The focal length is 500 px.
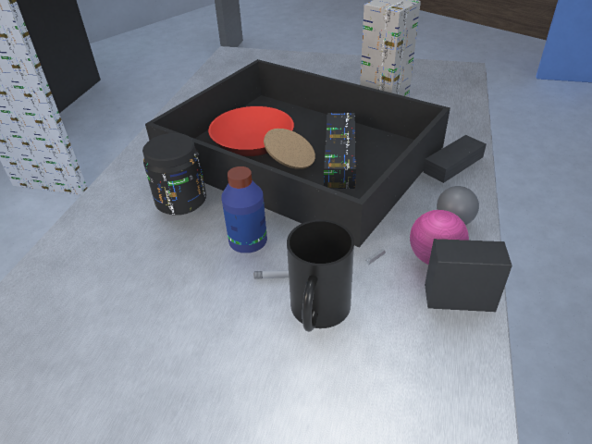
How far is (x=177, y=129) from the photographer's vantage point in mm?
865

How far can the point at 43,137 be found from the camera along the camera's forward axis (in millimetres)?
1907

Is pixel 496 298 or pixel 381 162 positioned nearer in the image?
pixel 496 298

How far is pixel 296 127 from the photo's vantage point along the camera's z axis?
929mm

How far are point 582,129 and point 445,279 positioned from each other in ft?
7.120

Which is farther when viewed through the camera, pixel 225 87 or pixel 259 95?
pixel 259 95

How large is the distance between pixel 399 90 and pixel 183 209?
456 millimetres

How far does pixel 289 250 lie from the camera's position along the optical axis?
53.2 cm

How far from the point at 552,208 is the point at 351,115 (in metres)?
1.357

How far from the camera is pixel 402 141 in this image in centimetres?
87.7

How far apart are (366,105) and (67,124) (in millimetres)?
2108

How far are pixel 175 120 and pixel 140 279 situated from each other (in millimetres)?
322

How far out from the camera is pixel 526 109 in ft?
8.161

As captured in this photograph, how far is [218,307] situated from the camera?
0.610 meters

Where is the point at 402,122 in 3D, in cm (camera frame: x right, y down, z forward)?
(18.8, -17.5, 87.5)

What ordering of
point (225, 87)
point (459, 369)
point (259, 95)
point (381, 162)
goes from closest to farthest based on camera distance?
point (459, 369) < point (381, 162) < point (225, 87) < point (259, 95)

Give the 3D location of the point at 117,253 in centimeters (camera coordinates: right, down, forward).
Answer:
(-24.7, 4.4, 68.9)

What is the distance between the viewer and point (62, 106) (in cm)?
264.0

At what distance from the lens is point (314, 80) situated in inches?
36.76

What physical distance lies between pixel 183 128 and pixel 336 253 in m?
0.429

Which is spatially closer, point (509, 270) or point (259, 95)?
point (509, 270)

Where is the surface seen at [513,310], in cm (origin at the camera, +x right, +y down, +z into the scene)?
(67.3, 27.3, 153.8)

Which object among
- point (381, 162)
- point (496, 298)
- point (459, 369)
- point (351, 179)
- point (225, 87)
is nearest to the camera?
point (459, 369)
